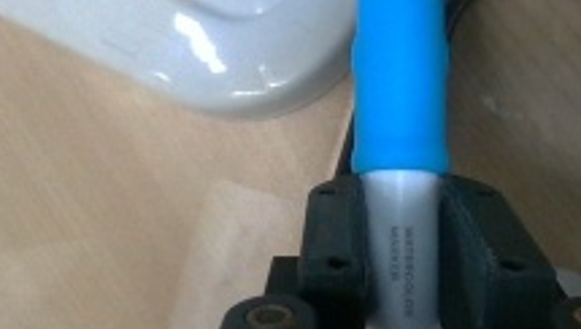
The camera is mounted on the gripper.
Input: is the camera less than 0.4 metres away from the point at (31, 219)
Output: Yes.
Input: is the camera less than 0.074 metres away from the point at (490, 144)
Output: No.
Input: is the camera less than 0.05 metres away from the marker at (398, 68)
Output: No.
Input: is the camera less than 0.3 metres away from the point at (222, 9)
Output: Yes.
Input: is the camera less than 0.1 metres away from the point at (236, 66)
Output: No.
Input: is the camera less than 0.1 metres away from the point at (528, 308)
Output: Yes.
